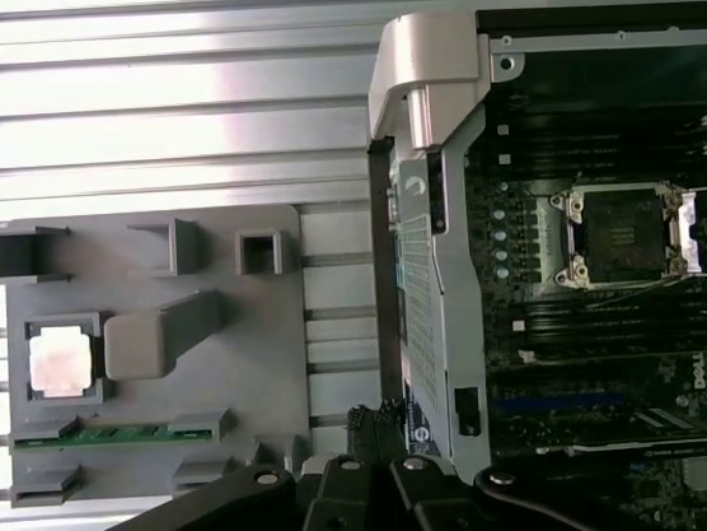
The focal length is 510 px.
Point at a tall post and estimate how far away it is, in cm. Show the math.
Pixel: (165, 329)
Endpoints: (157, 310), (173, 369)
Size in the image = sqrt((173 - 157)^2 + (369 - 310)^2) = 61 px
True size ≈ 3.0 cm
Depth = focal length * true size / size in the image = 510 * 3.0 / 61 = 25.1 cm
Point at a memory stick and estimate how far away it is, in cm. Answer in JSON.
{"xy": [113, 436], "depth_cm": 35.0}
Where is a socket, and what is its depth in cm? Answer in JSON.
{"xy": [624, 232], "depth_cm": 36.0}
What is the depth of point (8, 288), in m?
0.369
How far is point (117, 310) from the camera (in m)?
0.369
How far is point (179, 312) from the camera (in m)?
0.285
